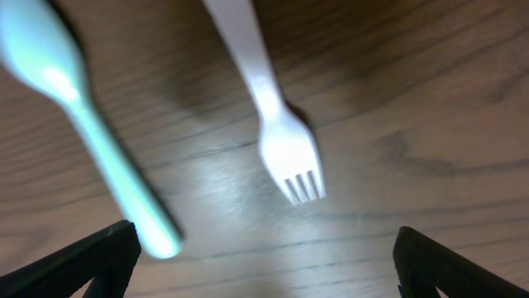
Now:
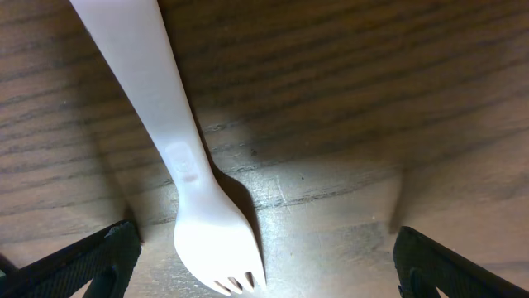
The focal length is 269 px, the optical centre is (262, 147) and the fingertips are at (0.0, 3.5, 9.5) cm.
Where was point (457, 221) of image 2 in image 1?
[461, 125]
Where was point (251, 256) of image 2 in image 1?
[314, 161]
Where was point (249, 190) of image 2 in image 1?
[309, 113]
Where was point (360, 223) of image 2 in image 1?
[387, 132]
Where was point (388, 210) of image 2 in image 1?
[406, 120]
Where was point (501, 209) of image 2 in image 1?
[495, 112]
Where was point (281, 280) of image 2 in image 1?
[336, 187]
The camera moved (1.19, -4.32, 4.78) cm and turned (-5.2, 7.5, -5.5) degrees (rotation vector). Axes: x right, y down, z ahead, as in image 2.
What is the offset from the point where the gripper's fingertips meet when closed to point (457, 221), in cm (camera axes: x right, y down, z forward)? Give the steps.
Match in image 1: (461, 125)
Lens distortion: small
Without the rotation = (461, 125) rotated by (5.2, -7.5, 5.5) degrees = (415, 119)
Shift in y = 119 - 221 = -102 px
Pixels from centre = 119 - 147 = -28 px
Depth = (focal length * move down - pixels from centre * move ahead) / shift = (269 * (-4.32) - (-28) * 4.78) / (-102) = (-1162.08 - (-133.84)) / (-102) = -1028.24 / (-102) = 10.1 cm
Right of the camera = (x - centre x) * depth / focal length = (457 - 262) * 10.1 / 269 = 7.3 cm
Down from the camera = (y - centre y) * depth / focal length = (221 - 147) * 10.1 / 269 = 2.8 cm
Offset = (right, down, depth) - fingertips = (7.3, 2.8, 10.1) - (0.0, 3.5, 9.5) = (7.3, -0.7, 0.6) cm
Between the fingers? no
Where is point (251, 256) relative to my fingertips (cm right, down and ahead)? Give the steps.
Match in image 1: (314, 161)
Lens distortion: small
Without the rotation = (314, 161) rotated by (5.2, -7.5, 5.5) degrees = (278, 140)
Shift in y = 140 - 256 = -116 px
Pixels from centre = 140 - 147 = -7 px
Depth = (focal length * move down - pixels from centre * move ahead) / shift = (269 * (-4.32) - (-7) * 4.78) / (-116) = (-1162.08 - (-33.46)) / (-116) = -1128.62 / (-116) = 9.7 cm
Right of the camera = (x - centre x) * depth / focal length = (251 - 262) * 9.7 / 269 = -0.4 cm
Down from the camera = (y - centre y) * depth / focal length = (256 - 147) * 9.7 / 269 = 3.9 cm
Offset = (right, down, depth) - fingertips = (-0.4, 3.9, 9.7) - (0.0, 3.5, 9.5) = (-0.4, 0.4, 0.2) cm
Between the fingers? yes
